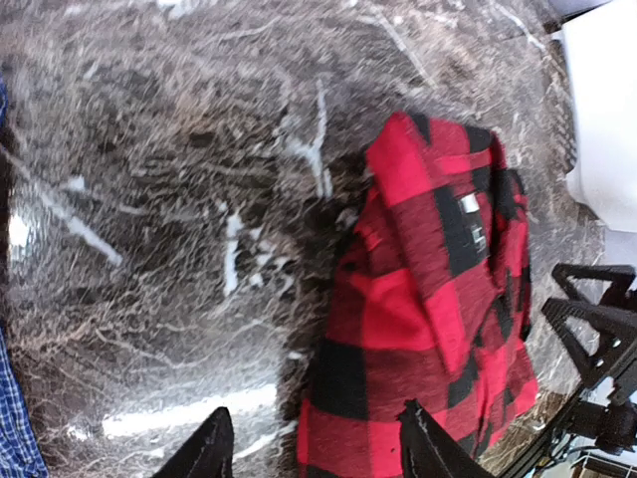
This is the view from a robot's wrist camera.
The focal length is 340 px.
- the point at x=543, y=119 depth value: 33 cm
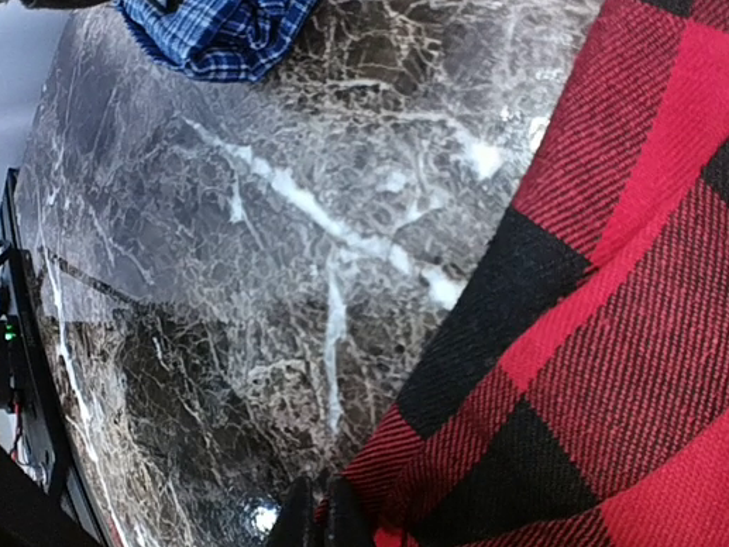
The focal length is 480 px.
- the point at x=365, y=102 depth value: 10 cm
